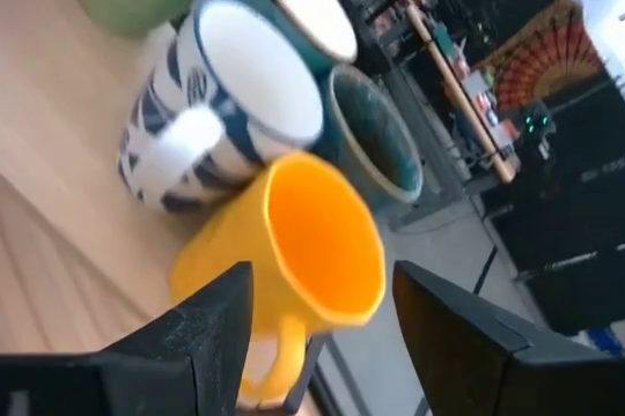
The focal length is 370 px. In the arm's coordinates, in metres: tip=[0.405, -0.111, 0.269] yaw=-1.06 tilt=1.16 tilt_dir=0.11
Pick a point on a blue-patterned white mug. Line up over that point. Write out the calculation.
Blue-patterned white mug: at (232, 68)
Spot straight below the gripper: (133, 364)
Error right in the image ≈ -0.030 m (measured in the arm's xy plane; from this camera angle, the point appears right of the landing spot)
Error up in the image ≈ 0.100 m
Image right, in the arm's axes = (cos(yaw), sin(yaw)) = (cos(-1.06), sin(-1.06)) = (0.489, -0.872)
Image up, in the arm's axes = (-sin(yaw), cos(yaw)) = (0.872, 0.489)
Move = error right * image right + error up * image up = -0.030 * (0.489, -0.872) + 0.100 * (0.872, 0.489) = (0.073, 0.075) m
New position = tip + move = (0.405, -0.111) + (0.073, 0.075) = (0.478, -0.036) m
Distance to move = sqrt(0.073^2 + 0.075^2) = 0.105 m
Lined up before the move (within 0.02 m)? 0.105 >= 0.02, so no
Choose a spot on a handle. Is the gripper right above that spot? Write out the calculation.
Handle: at (280, 379)
Spot straight below the gripper: (133, 364)
Error right in the image ≈ 0.037 m
Error up in the image ≈ -0.013 m
Image right, in the arm's axes = (cos(yaw), sin(yaw)) = (cos(-1.06), sin(-1.06)) = (0.489, -0.872)
Image up, in the arm's axes = (-sin(yaw), cos(yaw)) = (0.872, 0.489)
Move = error right * image right + error up * image up = 0.037 * (0.489, -0.872) + (-0.013) * (0.872, 0.489) = (0.007, -0.039) m
New position = tip + move = (0.405, -0.111) + (0.007, -0.039) = (0.412, -0.150) m
Distance to move = sqrt(0.007^2 + (-0.039)^2) = 0.040 m
Lined up (within 0.02 m)? 0.040 >= 0.02, so no
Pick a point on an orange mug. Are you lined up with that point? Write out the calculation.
Orange mug: at (296, 225)
Spot straight below the gripper: (133, 364)
Error right in the image ≈ 0.056 m
Error up in the image ≈ 0.080 m
Image right, in the arm's axes = (cos(yaw), sin(yaw)) = (cos(-1.06), sin(-1.06)) = (0.489, -0.872)
Image up, in the arm's axes = (-sin(yaw), cos(yaw)) = (0.872, 0.489)
Move = error right * image right + error up * image up = 0.056 * (0.489, -0.872) + 0.080 * (0.872, 0.489) = (0.097, -0.010) m
New position = tip + move = (0.405, -0.111) + (0.097, -0.010) = (0.502, -0.121) m
Distance to move = sqrt(0.097^2 + (-0.010)^2) = 0.098 m
Lined up (within 0.02 m)? 0.098 >= 0.02, so no
